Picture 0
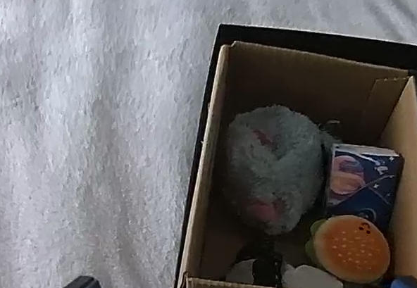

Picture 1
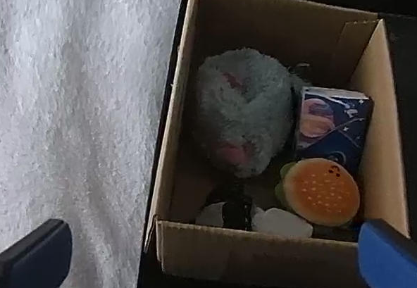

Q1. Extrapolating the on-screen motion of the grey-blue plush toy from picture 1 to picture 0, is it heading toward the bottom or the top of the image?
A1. the bottom

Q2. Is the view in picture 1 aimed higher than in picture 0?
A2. no

